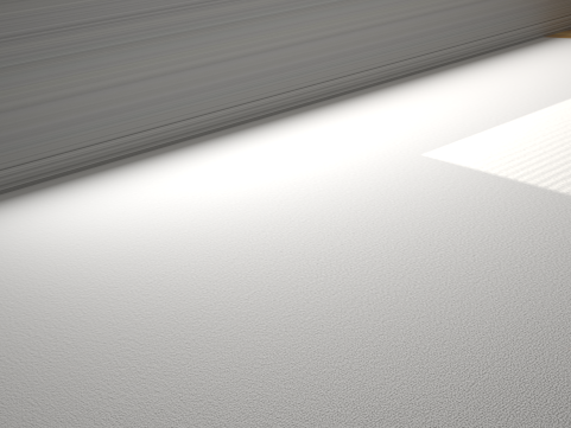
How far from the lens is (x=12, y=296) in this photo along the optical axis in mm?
2957

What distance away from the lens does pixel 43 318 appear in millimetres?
2789

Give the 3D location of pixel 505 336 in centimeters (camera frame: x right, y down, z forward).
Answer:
(51, 29, 249)

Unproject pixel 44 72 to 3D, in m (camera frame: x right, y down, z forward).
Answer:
(-0.95, -0.56, 4.08)

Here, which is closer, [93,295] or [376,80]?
[93,295]

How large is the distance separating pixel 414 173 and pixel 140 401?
1.87 m

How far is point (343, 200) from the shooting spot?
3.63 meters

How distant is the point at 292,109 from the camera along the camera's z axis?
516 cm

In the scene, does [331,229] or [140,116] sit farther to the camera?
[140,116]

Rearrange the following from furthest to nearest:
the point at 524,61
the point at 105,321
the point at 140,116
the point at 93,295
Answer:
the point at 524,61 → the point at 140,116 → the point at 93,295 → the point at 105,321

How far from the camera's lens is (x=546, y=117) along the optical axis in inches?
181

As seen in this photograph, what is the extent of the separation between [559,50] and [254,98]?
87.6 inches

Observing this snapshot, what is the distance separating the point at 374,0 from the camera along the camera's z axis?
18.0ft

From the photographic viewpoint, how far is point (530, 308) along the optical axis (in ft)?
8.64

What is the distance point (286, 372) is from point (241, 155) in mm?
2060

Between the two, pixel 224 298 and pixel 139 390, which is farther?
pixel 224 298

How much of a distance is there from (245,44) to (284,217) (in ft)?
5.23

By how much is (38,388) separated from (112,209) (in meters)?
1.40

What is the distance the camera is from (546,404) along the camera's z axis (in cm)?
216

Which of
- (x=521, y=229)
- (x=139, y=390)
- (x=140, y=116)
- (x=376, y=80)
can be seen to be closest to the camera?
(x=139, y=390)

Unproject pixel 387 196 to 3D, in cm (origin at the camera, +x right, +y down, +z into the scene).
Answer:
(35, -6, 364)

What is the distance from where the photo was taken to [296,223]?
11.2 feet

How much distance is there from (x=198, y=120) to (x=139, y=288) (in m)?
1.88
